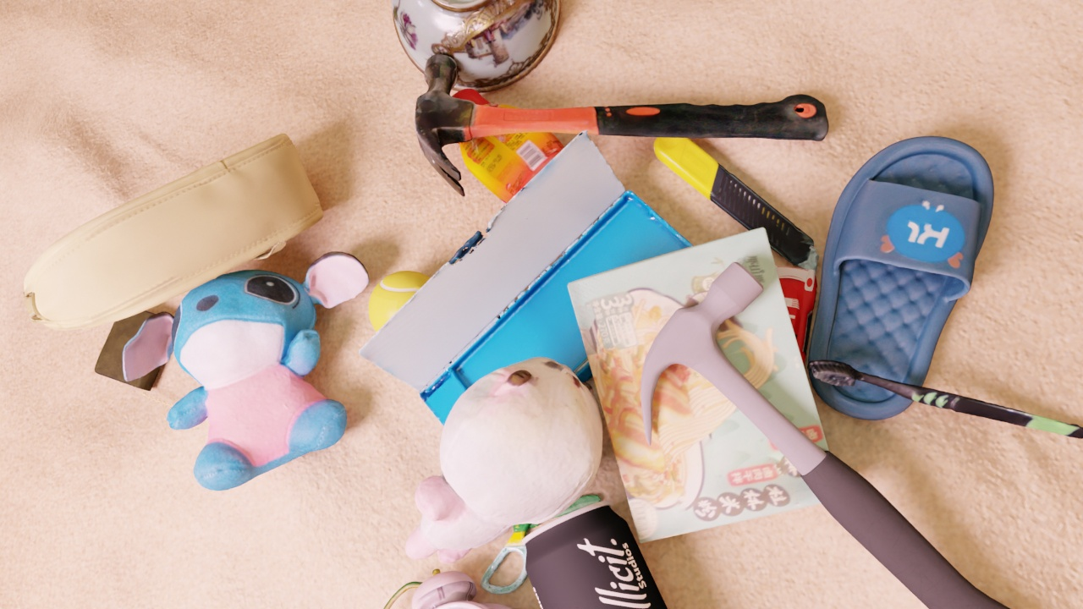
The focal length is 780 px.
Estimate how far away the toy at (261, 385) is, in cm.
67.5
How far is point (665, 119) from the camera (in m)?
0.618
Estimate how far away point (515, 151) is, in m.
0.661
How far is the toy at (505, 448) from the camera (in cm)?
54.9
